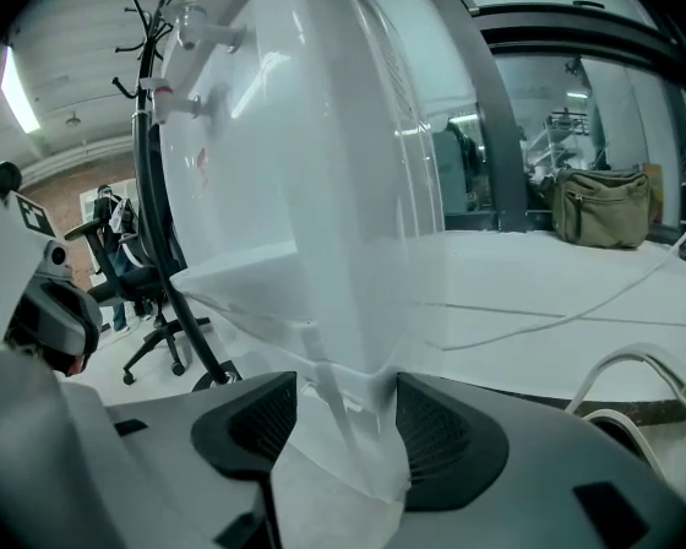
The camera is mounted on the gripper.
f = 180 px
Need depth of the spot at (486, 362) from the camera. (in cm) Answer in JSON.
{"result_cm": 29.2}
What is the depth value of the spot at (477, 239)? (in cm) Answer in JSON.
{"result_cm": 36.5}
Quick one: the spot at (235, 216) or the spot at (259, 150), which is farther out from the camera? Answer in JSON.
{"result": "spot at (235, 216)"}
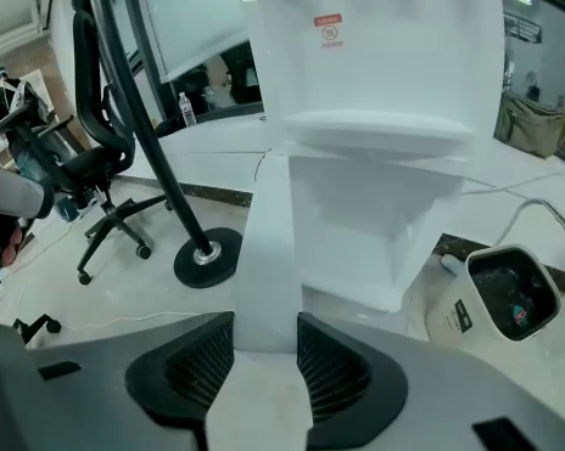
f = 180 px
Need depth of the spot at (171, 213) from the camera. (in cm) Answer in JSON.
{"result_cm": 97.1}
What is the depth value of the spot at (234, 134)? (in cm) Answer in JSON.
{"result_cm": 66.2}
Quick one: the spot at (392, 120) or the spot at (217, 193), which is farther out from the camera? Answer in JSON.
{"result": "spot at (217, 193)"}
